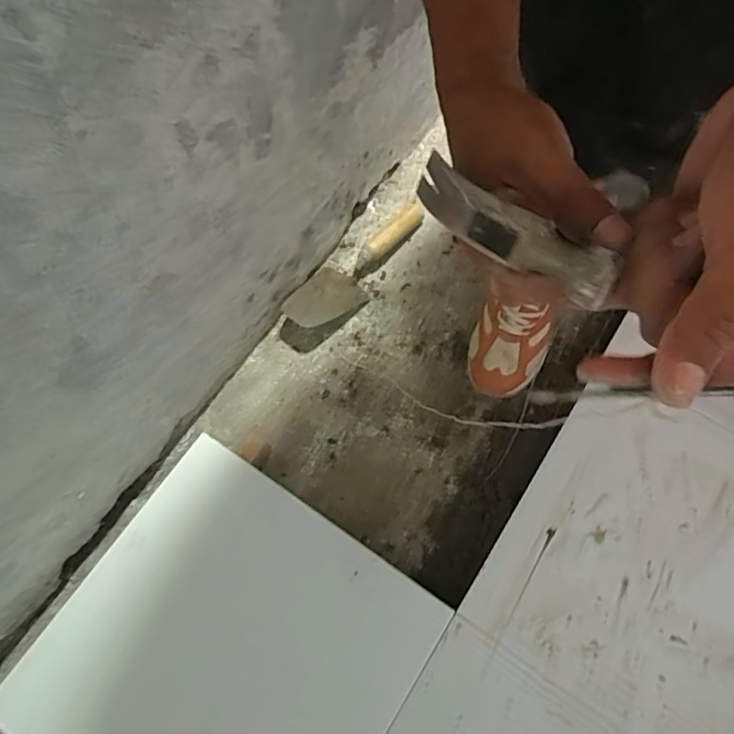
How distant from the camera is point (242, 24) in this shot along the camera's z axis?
1.607 ft

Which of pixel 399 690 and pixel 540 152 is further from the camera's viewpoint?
pixel 399 690

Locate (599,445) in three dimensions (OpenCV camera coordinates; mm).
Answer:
(315, 107, 751)

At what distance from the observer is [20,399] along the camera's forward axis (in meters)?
0.503

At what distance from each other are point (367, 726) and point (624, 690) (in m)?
0.301

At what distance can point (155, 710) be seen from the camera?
67.0 cm

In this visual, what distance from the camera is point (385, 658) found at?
0.680 m

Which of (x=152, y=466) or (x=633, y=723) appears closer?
(x=633, y=723)

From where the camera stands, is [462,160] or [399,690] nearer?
[462,160]

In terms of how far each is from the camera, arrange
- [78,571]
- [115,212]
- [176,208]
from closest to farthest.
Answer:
1. [115,212]
2. [176,208]
3. [78,571]

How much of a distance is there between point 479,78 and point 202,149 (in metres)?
0.310

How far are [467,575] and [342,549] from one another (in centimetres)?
17.2

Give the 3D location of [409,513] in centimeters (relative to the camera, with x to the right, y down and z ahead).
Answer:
(6.0, 20.4, 77.7)

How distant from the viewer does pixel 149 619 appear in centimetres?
70.8

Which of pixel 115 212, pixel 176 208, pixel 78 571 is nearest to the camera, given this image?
pixel 115 212

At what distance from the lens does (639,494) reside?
0.724 m

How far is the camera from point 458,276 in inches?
35.53

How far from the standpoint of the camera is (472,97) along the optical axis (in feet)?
1.041

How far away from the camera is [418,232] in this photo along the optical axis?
3.051 ft

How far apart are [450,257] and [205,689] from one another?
2.326ft

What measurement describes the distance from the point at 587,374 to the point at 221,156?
1.500ft

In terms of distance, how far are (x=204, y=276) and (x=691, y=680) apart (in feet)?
2.395

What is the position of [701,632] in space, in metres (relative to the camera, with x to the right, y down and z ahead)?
(0.397, 0.314, 0.658)
